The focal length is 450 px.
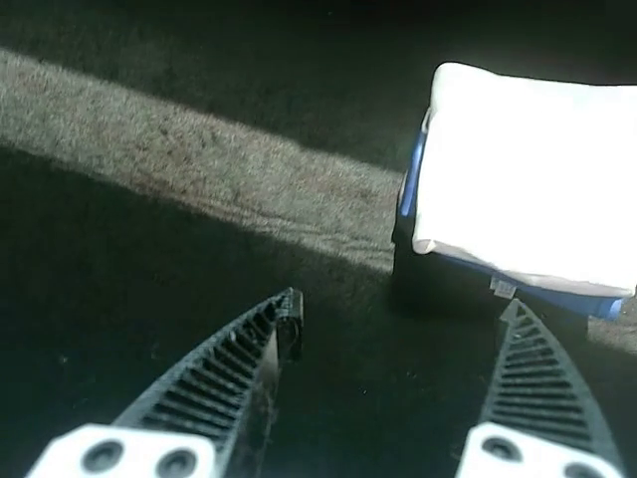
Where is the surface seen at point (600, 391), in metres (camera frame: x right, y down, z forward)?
(0.224, 0.124, 0.353)

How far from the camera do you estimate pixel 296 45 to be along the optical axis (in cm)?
37.6

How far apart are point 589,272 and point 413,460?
0.174 metres

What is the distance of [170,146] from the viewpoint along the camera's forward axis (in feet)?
1.147

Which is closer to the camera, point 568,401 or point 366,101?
point 568,401

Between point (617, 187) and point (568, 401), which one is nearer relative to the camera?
point (568, 401)

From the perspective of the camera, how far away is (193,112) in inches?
14.04

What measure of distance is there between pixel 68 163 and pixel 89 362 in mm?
147

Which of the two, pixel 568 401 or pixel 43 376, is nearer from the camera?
pixel 568 401

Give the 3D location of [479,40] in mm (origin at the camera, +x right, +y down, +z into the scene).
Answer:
(146, -170, 400)

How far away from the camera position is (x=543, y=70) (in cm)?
40.2

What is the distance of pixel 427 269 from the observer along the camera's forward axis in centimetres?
35.1

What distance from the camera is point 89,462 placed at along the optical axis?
7.3 cm

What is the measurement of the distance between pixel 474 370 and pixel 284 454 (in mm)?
150

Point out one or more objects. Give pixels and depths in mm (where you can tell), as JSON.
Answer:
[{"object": "blue shirt", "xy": [410, 183]}, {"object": "white shirt", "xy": [528, 179], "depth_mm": 299}]

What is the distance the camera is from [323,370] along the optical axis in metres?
0.324

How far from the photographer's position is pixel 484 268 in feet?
1.025

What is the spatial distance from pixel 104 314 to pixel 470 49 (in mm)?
364
